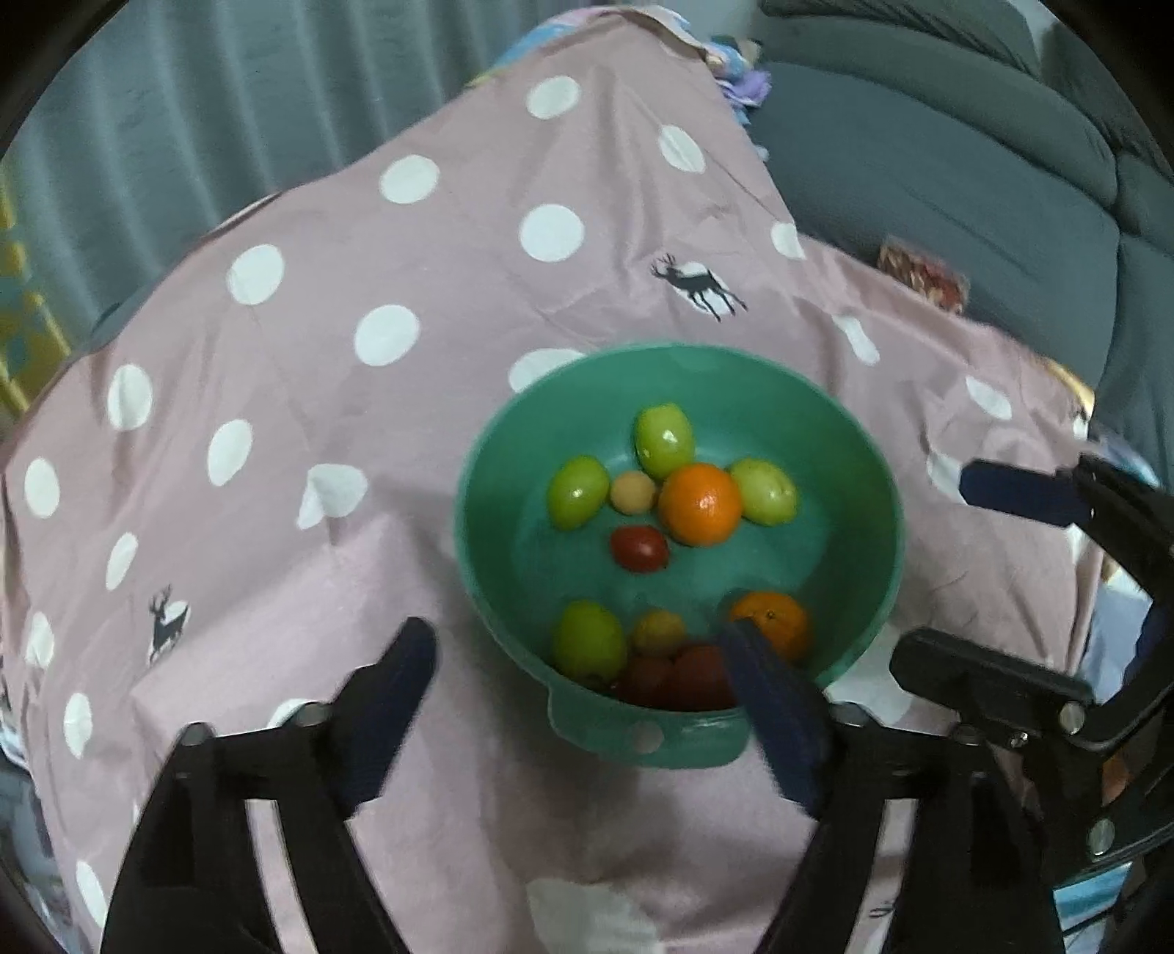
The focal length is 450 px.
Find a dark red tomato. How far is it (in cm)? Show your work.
Location: (637, 548)
Edge pixels: (610, 550), (668, 548)
Span in pixels = sqrt((668 - 610)**2 + (550 - 548)**2) = 58 px
Physical span ~ 3.1 cm
Depth = focal length * physical span / span in pixels = 450 * 3.1 / 58 = 24.1 cm
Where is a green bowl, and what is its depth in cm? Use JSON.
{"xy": [837, 558], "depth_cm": 21.3}
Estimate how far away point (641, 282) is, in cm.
41.6
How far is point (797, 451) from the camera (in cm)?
24.5
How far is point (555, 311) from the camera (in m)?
0.41
